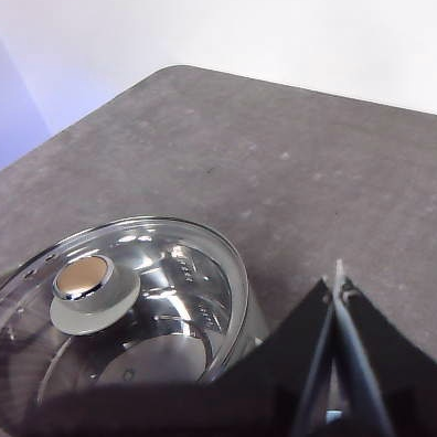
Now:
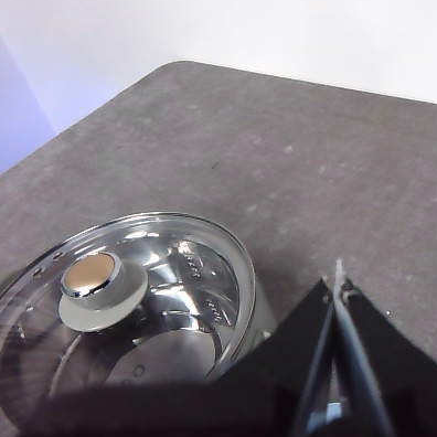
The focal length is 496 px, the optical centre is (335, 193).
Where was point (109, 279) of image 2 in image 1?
[102, 283]
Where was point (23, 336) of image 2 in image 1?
[13, 337]
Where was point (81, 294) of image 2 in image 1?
[72, 296]
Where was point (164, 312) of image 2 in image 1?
[156, 317]
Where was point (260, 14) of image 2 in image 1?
[260, 21]
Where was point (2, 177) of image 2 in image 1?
out of view
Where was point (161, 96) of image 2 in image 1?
[158, 100]
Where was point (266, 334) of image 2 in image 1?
[257, 341]
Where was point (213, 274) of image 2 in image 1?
[206, 279]
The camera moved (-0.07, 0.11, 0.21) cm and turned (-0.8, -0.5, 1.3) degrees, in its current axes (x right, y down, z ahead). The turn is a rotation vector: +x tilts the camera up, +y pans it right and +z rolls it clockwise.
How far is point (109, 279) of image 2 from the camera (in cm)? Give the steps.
Match in image 1: (102, 283)
Lens distortion: small
Without the rotation = (102, 283) rotated by (0.8, 0.5, -1.3) degrees = (110, 281)
Shift in y = 281 − 279 = 2 px, too small to triangulate
Depth ≈ 37.0 cm
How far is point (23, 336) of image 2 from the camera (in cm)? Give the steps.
Match in image 1: (13, 337)
Lens distortion: small
Without the rotation = (13, 337) rotated by (0.8, 0.5, -1.3) degrees = (24, 336)
Shift in x = 24 − 23 = 1 px, too small to triangulate
Depth ≈ 44.3 cm
